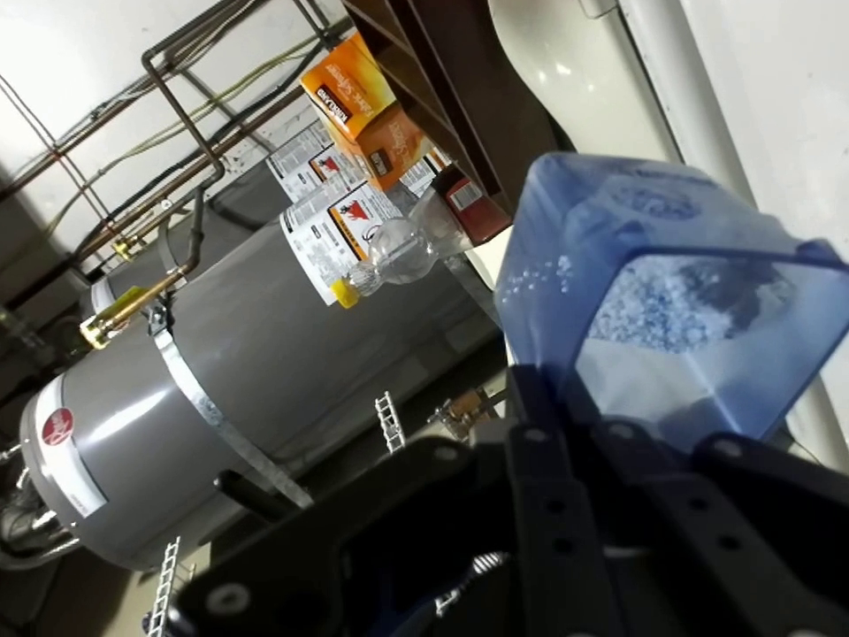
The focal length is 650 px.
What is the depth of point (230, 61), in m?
2.034
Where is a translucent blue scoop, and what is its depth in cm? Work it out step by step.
Pixel: (729, 328)
Edges: (515, 226), (805, 386)
Size in pixels = sqrt((805 - 515)^2 + (386 - 226)^2) = 331 px
Real size: about 8.0 cm
Depth = focal length * real size / size in pixels = 650 * 8.0 / 331 = 15.7 cm
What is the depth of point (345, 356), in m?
1.234
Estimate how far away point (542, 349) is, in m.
0.156
